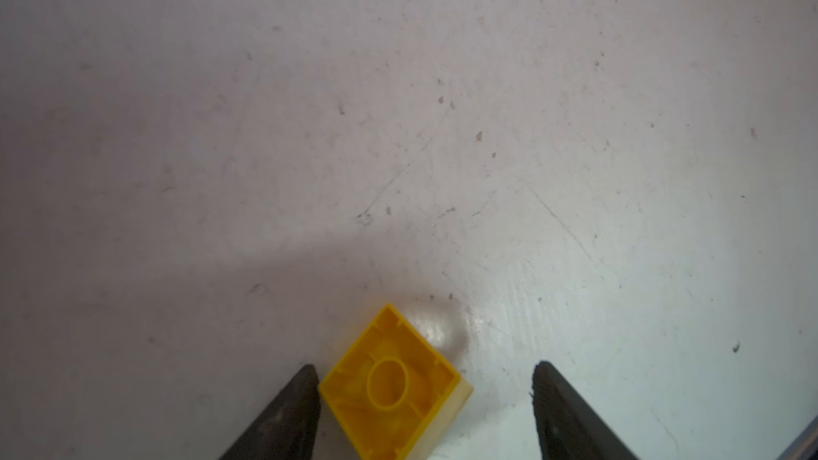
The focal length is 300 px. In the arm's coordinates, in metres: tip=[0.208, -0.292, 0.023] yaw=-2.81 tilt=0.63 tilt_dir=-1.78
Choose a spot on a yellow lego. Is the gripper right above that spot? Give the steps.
Yellow lego: at (394, 392)
Spot straight below the gripper: (419, 387)
Offset right in the picture ≈ -0.009 m
Offset up in the picture ≈ 0.003 m
Picture right, in the arm's axes = (cos(yaw), sin(yaw)) = (cos(-2.81), sin(-2.81)) = (-0.946, -0.326)
Picture up, in the arm's axes = (-sin(yaw), cos(yaw)) = (0.326, -0.946)
Move = offset right · picture right + offset up · picture up = -0.009 · (-0.946, -0.326) + 0.003 · (0.326, -0.946) = (0.009, 0.000) m
Goal = tip + move = (0.208, -0.292) + (0.009, 0.000) = (0.217, -0.292) m
Length of the move = √(0.009² + 0.000²) = 0.009 m
Lined up (within 0.02 m)? 0.009 < 0.02, so yes
